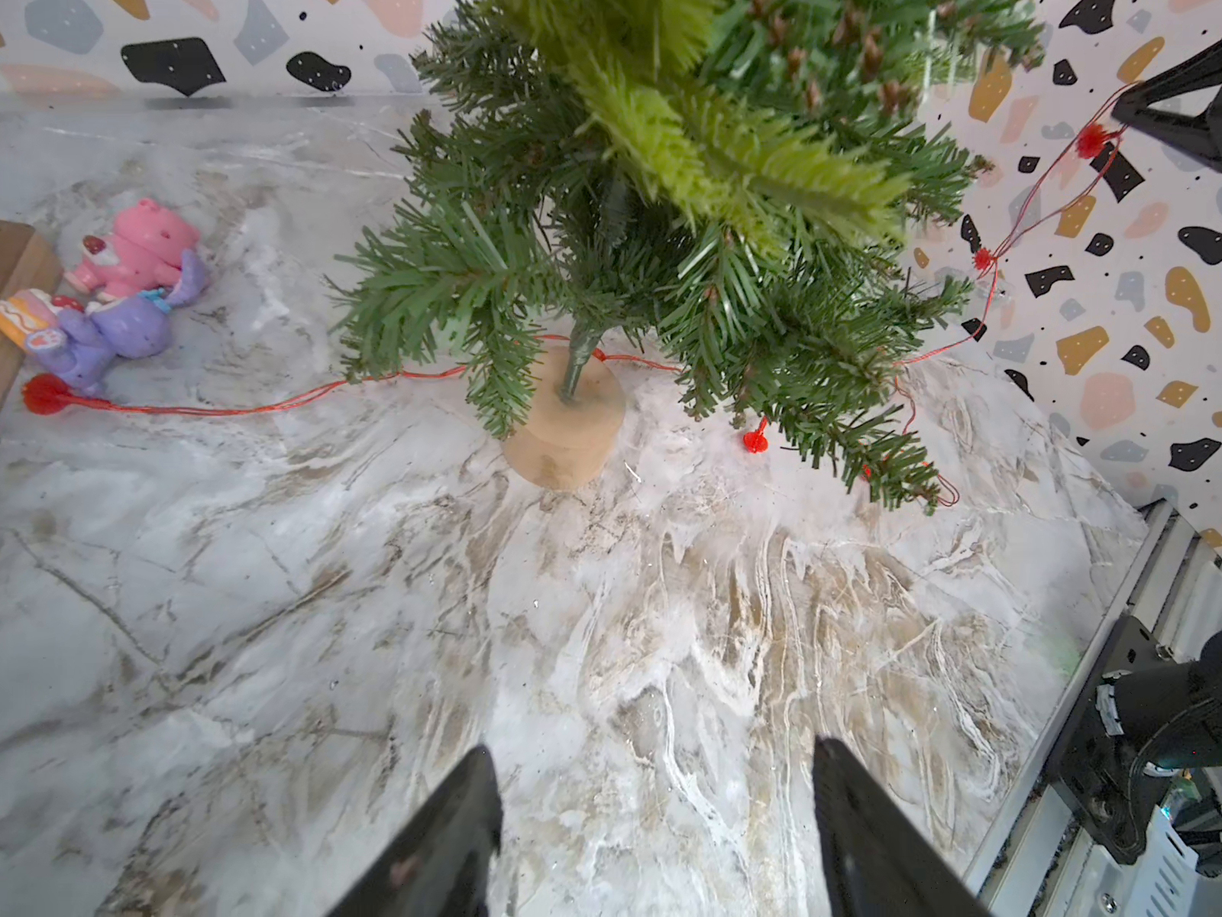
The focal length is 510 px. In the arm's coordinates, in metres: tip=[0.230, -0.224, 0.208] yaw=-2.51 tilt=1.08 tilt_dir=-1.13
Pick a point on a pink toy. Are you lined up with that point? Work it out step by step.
Pink toy: at (131, 262)
Spot straight below the gripper: (526, 812)
Offset right in the image ≈ -0.255 m
Offset up in the image ≈ 0.245 m
Image right, in the arm's axes = (cos(yaw), sin(yaw)) = (cos(-2.51), sin(-2.51)) = (-0.807, -0.590)
Image up, in the arm's axes = (-sin(yaw), cos(yaw)) = (0.590, -0.807)
Move = offset right * image right + offset up * image up = -0.255 * (-0.807, -0.590) + 0.245 * (0.590, -0.807) = (0.350, -0.047) m
Goal = tip + move = (0.230, -0.224) + (0.350, -0.047) = (0.580, -0.271) m
Distance to move = sqrt(0.350^2 + (-0.047)^2) = 0.353 m
Lined up (within 0.02 m)? 0.353 >= 0.02, so no
